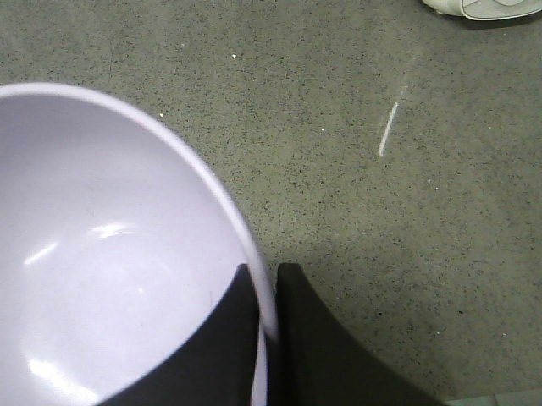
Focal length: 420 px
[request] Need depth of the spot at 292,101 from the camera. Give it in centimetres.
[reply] The camera is 50.6 centimeters from the spot at 292,101.
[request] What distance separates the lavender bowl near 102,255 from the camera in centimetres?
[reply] Roughly 16.2 centimeters.
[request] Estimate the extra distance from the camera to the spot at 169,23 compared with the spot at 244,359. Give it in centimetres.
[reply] The spot at 169,23 sits 50.3 centimeters further back.
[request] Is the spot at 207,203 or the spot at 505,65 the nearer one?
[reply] The nearer one is the spot at 207,203.
